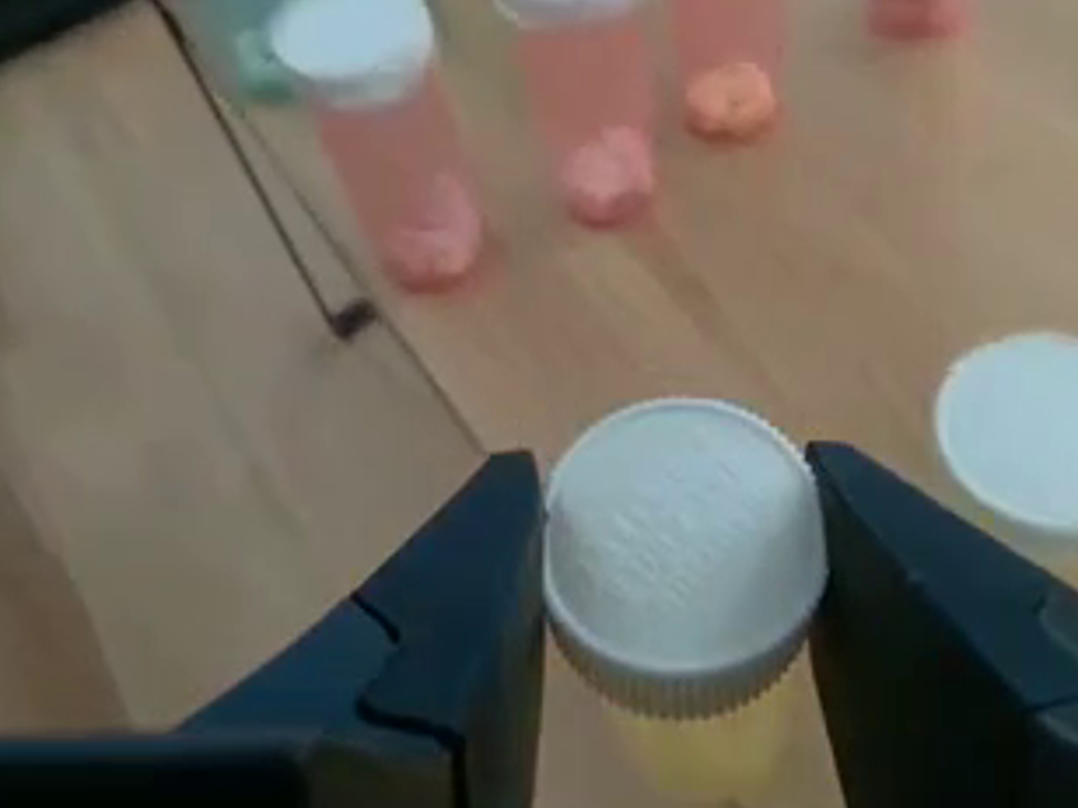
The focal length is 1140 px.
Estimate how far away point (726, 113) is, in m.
0.243
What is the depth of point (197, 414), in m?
0.405
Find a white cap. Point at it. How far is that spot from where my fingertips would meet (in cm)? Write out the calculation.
Where the fingertips would meet: at (676, 495), depth ≈ 10.9 cm
White cap: at (680, 494), depth ≈ 9.8 cm
Forward = object depth − fingertip depth = 9.8 − 10.9 = -1.1 cm
Right of the fingertips ≈ -0.1 cm
Down from the fingertips ≈ -0.2 cm
Total distance = √(forward² + right² + down²) = √((-1.1)² + (-0.1)² + (-0.2)²) = 1.1 cm
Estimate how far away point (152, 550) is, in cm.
37.4
